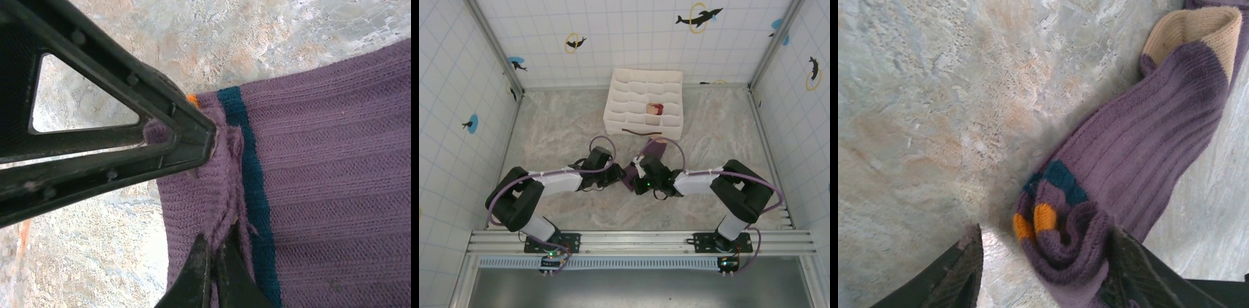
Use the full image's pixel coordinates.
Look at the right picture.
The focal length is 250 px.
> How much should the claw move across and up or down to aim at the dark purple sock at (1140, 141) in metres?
right 0.049, up 0.019
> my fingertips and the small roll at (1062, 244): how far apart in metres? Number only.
0.006
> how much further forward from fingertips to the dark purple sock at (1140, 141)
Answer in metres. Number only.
0.050
